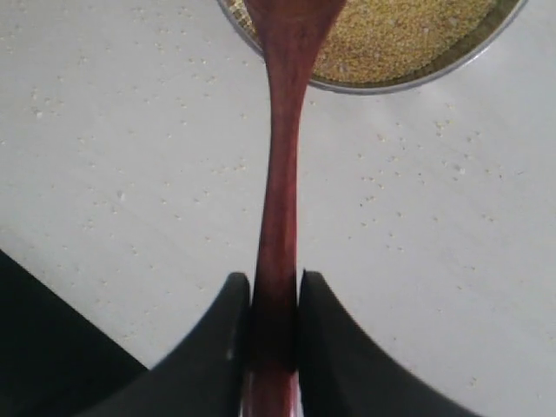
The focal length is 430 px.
From the lens, the point at (412, 385) is about 6.8 cm away.
Looking at the point at (514, 66) and the point at (318, 84), the one further back is the point at (514, 66).
The point at (224, 185) has a depth from the camera of 26.6 cm.
The camera depth at the point at (347, 83) is 19.2 cm.
The estimated depth of the point at (513, 362) from the camera is 26.0 cm.
